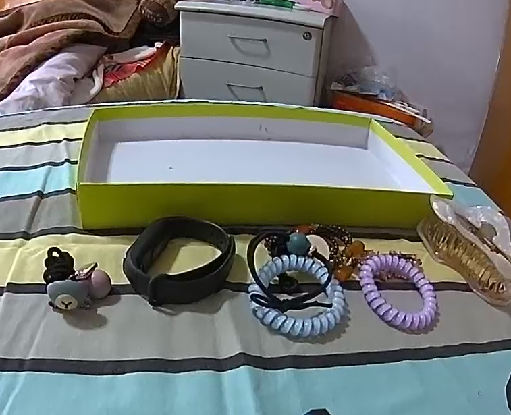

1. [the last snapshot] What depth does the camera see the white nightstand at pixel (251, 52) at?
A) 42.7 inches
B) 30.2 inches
A
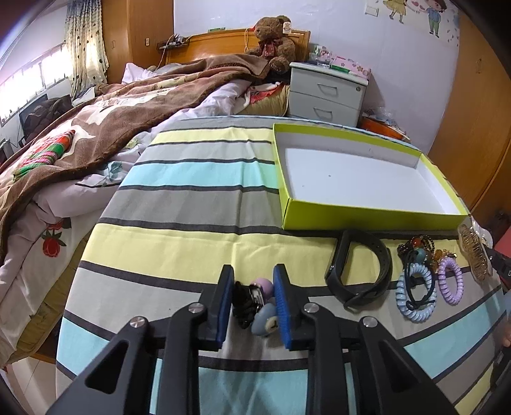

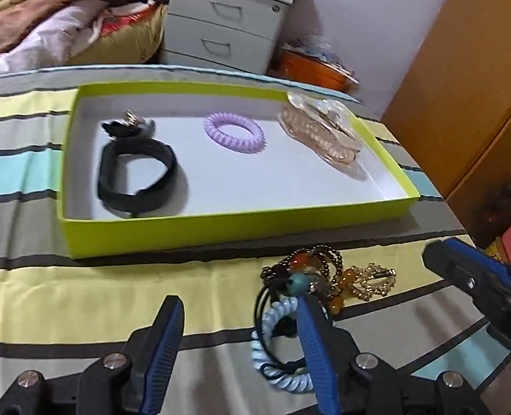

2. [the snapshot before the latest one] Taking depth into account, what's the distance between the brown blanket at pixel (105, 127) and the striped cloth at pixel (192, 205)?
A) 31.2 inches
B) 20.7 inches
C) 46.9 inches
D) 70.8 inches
B
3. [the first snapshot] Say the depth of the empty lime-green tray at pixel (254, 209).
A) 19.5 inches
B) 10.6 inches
B
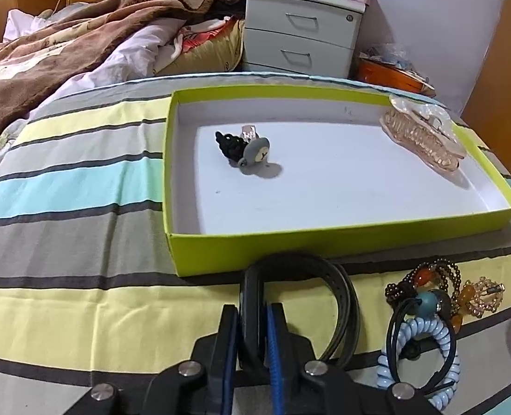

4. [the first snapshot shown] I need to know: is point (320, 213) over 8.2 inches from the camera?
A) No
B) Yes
B
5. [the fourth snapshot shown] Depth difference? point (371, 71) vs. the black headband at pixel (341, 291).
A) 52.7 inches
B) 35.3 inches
B
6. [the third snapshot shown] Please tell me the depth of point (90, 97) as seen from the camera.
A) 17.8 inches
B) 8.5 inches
B
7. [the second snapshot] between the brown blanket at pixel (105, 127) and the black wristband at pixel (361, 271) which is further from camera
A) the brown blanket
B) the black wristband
A
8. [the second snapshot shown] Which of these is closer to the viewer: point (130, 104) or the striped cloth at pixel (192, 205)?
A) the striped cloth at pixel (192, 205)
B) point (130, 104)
A
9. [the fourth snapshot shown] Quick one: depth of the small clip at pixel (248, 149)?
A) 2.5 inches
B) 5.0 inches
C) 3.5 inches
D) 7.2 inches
D
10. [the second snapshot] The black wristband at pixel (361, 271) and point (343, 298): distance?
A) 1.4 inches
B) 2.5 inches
A
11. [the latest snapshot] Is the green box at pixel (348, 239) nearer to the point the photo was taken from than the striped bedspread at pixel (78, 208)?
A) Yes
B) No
A
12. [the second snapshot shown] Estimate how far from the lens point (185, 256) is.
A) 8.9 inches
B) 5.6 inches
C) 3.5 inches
B
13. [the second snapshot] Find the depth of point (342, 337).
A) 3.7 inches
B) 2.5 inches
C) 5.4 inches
B
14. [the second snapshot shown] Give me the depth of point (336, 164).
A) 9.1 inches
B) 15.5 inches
A
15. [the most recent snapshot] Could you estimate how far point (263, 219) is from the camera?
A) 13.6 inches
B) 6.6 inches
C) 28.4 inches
B
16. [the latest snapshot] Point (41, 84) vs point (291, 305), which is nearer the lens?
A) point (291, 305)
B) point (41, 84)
A
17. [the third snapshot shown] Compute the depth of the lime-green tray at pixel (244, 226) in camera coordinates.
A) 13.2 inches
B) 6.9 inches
B
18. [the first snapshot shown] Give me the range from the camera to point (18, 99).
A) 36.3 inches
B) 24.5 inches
B
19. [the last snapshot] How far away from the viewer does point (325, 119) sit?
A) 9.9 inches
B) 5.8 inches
A
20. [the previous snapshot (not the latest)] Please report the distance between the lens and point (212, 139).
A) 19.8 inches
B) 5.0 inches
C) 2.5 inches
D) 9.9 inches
D
